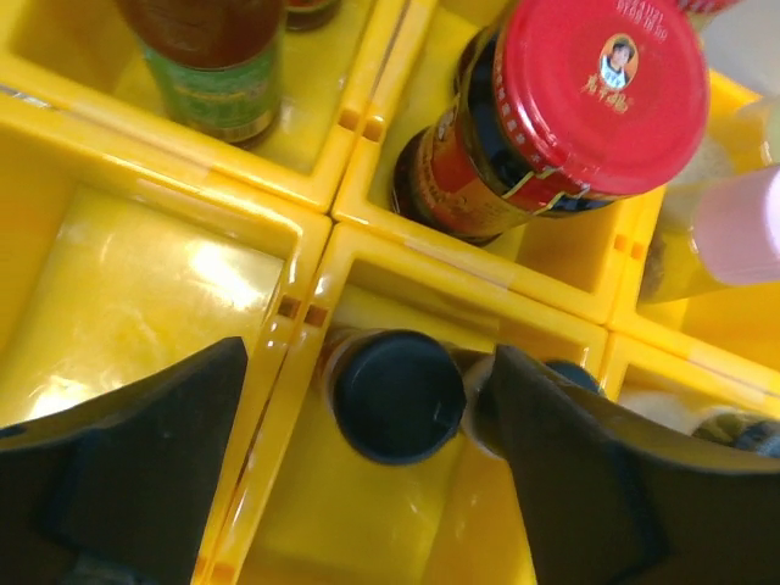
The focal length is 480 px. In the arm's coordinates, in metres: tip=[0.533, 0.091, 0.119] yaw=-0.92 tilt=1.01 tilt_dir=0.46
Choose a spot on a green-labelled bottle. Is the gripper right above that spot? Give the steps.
Green-labelled bottle: pixel (213, 61)
Going straight down, the gripper lands at: (369, 352)
Error right in the image ~ -0.051 m
Error up in the image ~ 0.092 m
Image right, in the arm's axes = (cos(yaw), sin(yaw)) = (cos(-0.92), sin(-0.92)) = (0.606, -0.796)
Image up, in the arm's axes = (-sin(yaw), cos(yaw)) = (0.796, 0.606)
Move = error right * image right + error up * image up = -0.051 * (0.606, -0.796) + 0.092 * (0.796, 0.606) = (0.042, 0.096) m
Goal = tip + move = (0.533, 0.091) + (0.042, 0.096) = (0.575, 0.187) m
Length of the move = sqrt(0.042**2 + 0.096**2) = 0.105 m
Lined up (within 0.02 m)? 0.105 >= 0.02, so no
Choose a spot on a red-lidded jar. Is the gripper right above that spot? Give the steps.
Red-lidded jar: pixel (597, 92)
Going straight down, the gripper lands at: (369, 352)
Error right in the image ~ 0.051 m
Error up in the image ~ 0.070 m
Image right, in the arm's axes = (cos(yaw), sin(yaw)) = (cos(-0.92), sin(-0.92)) = (0.606, -0.796)
Image up, in the arm's axes = (-sin(yaw), cos(yaw)) = (0.796, 0.606)
Move = error right * image right + error up * image up = 0.051 * (0.606, -0.796) + 0.070 * (0.796, 0.606) = (0.087, 0.002) m
Goal = tip + move = (0.533, 0.091) + (0.087, 0.002) = (0.620, 0.093) m
Length of the move = sqrt(0.087**2 + 0.002**2) = 0.087 m
Lined up (within 0.02 m)? 0.087 >= 0.02, so no
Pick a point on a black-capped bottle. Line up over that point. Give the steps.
Black-capped bottle: pixel (396, 396)
Going straight down, the gripper lands at: (369, 352)
Error right in the image ~ 0.005 m
Error up in the image ~ -0.013 m
Image right, in the arm's axes = (cos(yaw), sin(yaw)) = (cos(-0.92), sin(-0.92)) = (0.606, -0.796)
Image up, in the arm's axes = (-sin(yaw), cos(yaw)) = (0.796, 0.606)
Move = error right * image right + error up * image up = 0.005 * (0.606, -0.796) + (-0.013) * (0.796, 0.606) = (-0.007, -0.012) m
Goal = tip + move = (0.533, 0.091) + (-0.007, -0.012) = (0.526, 0.079) m
Length of the move = sqrt((-0.007)**2 + (-0.012)**2) = 0.014 m
Lined up before the move (within 0.02 m)? 0.014 < 0.02, so yes
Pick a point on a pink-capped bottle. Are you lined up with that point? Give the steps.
Pink-capped bottle: pixel (731, 232)
Going straight down, the gripper lands at: (369, 352)
Error right in the image ~ 0.148 m
Error up in the image ~ 0.049 m
Image right, in the arm's axes = (cos(yaw), sin(yaw)) = (cos(-0.92), sin(-0.92)) = (0.606, -0.796)
Image up, in the arm's axes = (-sin(yaw), cos(yaw)) = (0.796, 0.606)
Move = error right * image right + error up * image up = 0.148 * (0.606, -0.796) + 0.049 * (0.796, 0.606) = (0.129, -0.088) m
Goal = tip + move = (0.533, 0.091) + (0.129, -0.088) = (0.662, 0.003) m
Length of the move = sqrt(0.129**2 + (-0.088)**2) = 0.156 m
Lined up (within 0.02 m)? 0.156 >= 0.02, so no
